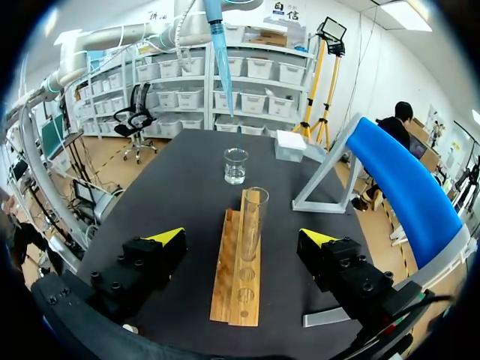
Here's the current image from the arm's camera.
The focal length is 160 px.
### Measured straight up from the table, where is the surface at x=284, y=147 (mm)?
Relative to the table, the height of the surface at x=284, y=147 is 51 millimeters.

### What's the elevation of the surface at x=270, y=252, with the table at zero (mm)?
Relative to the table, the height of the surface at x=270, y=252 is 0 millimeters.

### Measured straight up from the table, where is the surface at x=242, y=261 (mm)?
The surface at x=242, y=261 is 85 millimeters above the table.

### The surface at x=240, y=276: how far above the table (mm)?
Relative to the table, the height of the surface at x=240, y=276 is 85 millimeters.

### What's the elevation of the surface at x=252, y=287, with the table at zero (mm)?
The surface at x=252, y=287 is 85 millimeters above the table.

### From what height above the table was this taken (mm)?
The camera is 299 millimeters above the table.

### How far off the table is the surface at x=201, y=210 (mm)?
The surface at x=201, y=210 is 0 millimeters above the table.

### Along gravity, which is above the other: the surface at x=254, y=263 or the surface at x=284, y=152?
Of the surface at x=254, y=263 and the surface at x=284, y=152, the surface at x=254, y=263 is higher.

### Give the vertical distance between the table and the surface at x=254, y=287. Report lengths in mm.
Relative to the table, the height of the surface at x=254, y=287 is 85 millimeters.

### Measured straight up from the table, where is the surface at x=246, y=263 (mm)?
The surface at x=246, y=263 is 85 millimeters above the table.

